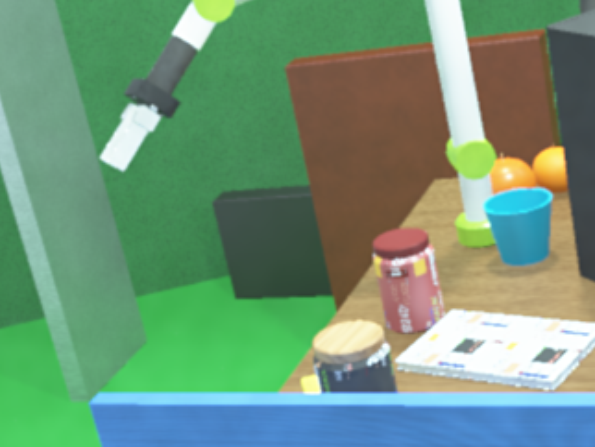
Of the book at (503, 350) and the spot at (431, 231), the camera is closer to the book at (503, 350).
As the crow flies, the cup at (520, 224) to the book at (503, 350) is 0.26 meters.
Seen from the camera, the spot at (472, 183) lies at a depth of 1.89 meters.
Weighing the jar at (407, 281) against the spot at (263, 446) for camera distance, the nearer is the spot at (263, 446).
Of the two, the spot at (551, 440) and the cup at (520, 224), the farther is the cup at (520, 224).
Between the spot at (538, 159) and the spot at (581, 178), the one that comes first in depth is the spot at (581, 178).
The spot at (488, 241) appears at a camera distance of 1.90 meters.
